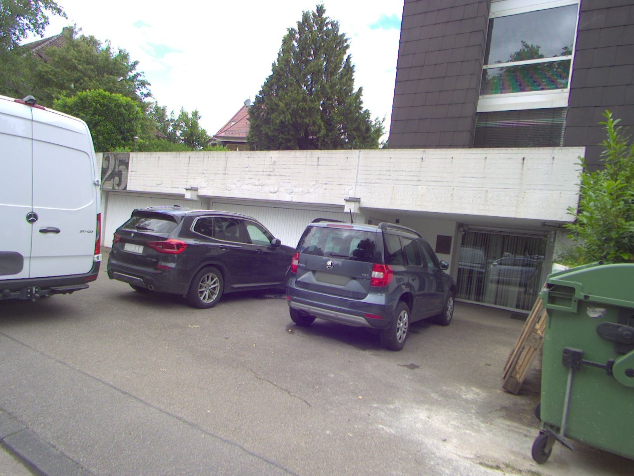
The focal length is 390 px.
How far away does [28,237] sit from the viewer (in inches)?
178

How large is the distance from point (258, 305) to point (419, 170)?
450 centimetres

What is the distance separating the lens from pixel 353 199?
30.9 feet

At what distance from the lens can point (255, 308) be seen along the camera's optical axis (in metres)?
7.22

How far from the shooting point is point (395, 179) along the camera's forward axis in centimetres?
903

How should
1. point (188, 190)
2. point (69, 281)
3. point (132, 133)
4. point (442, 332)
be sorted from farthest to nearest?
point (132, 133) > point (188, 190) > point (442, 332) > point (69, 281)

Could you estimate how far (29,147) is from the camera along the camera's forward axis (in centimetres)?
453

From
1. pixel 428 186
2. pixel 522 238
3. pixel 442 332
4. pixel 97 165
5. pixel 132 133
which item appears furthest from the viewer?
pixel 132 133

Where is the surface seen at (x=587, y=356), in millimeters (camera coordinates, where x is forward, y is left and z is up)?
(2693, -1810, -763)

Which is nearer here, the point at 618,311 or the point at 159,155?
the point at 618,311

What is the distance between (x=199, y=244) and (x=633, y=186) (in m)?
5.66

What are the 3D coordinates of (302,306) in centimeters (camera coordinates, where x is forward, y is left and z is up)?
(547, 21, -92)

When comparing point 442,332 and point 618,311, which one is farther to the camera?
point 442,332

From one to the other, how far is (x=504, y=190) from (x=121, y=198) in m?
13.1

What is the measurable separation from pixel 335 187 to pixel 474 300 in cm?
496

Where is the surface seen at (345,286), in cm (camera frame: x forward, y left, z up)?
(528, -38, -63)

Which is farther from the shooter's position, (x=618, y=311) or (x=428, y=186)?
(x=428, y=186)

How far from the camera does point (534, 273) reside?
10.3 m

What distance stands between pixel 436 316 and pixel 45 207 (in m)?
6.38

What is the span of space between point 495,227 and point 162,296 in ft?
27.6

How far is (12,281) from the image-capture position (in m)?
4.40

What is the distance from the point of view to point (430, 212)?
8613mm

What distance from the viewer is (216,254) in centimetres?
666
